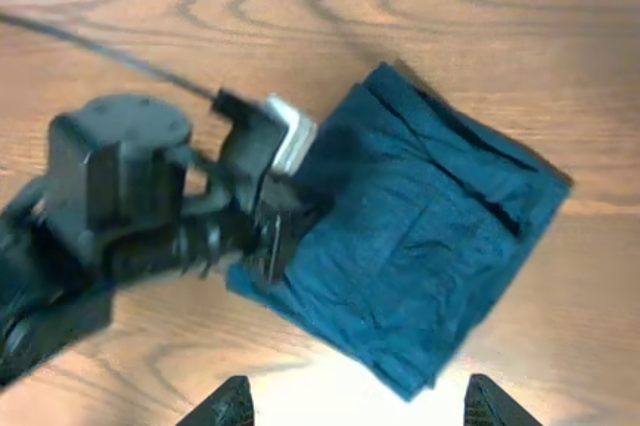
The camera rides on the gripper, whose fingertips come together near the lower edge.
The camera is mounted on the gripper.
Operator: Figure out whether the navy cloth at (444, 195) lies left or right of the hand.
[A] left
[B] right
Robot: B
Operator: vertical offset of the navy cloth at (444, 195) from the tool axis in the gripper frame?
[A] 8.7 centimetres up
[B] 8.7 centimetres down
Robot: B
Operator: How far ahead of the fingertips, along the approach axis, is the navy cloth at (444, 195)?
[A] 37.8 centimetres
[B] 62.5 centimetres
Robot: A
